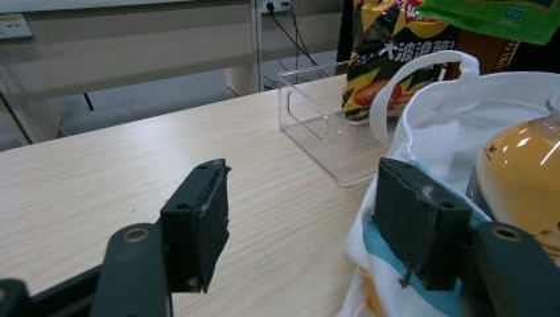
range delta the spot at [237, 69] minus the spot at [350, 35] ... 0.53m
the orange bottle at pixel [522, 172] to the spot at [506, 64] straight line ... 0.28m
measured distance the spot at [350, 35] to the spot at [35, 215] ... 1.40m
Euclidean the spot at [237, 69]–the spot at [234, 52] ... 0.34m
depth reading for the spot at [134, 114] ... 1.80m
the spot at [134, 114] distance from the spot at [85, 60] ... 0.58m
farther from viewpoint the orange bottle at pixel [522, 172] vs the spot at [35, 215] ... the spot at [35, 215]
